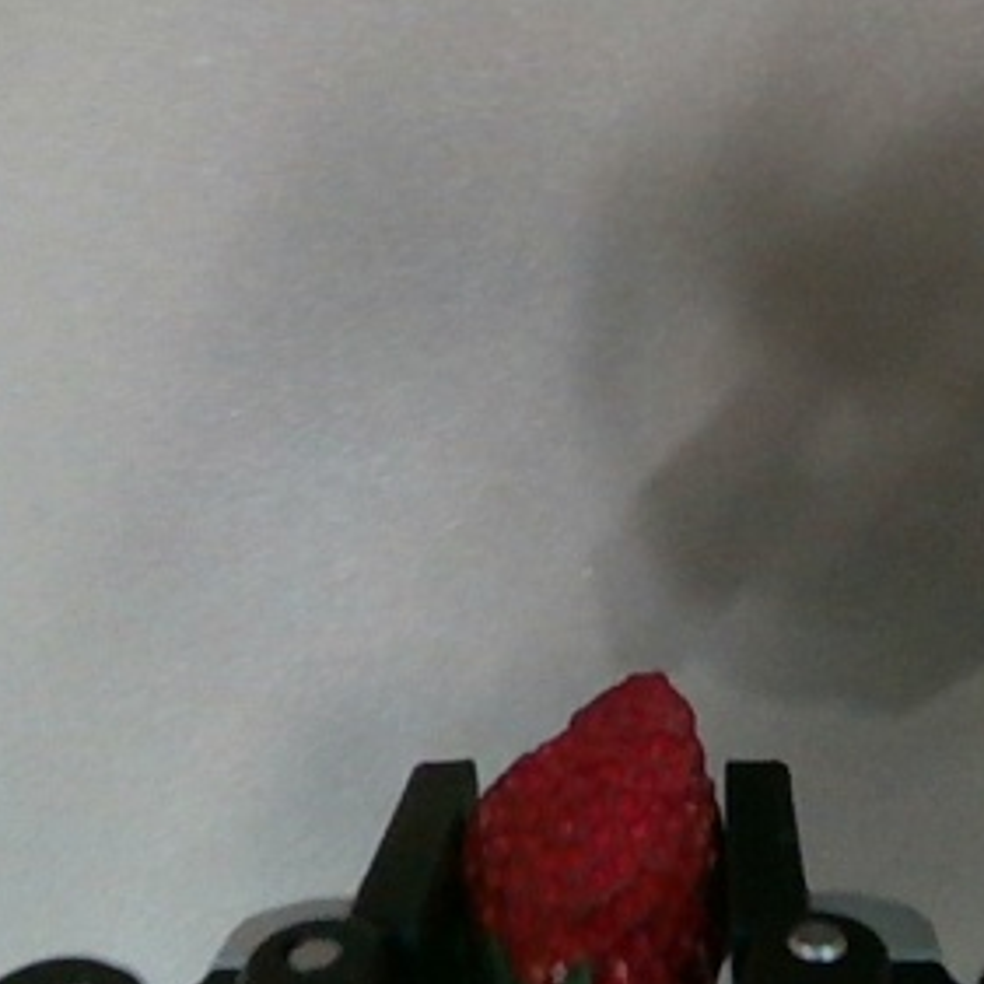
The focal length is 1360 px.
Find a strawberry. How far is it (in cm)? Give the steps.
Pixel: (590, 856)
Edges: (469, 890), (716, 871)
Span in the image = √((716 - 469)² + (890 - 871)²) = 248 px
Physical span ≈ 2.5 cm
Depth = focal length · physical span / span in the image = 1360 · 2.5 / 248 = 13.7 cm
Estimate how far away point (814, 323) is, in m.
0.160
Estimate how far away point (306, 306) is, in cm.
17.3
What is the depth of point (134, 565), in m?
0.196
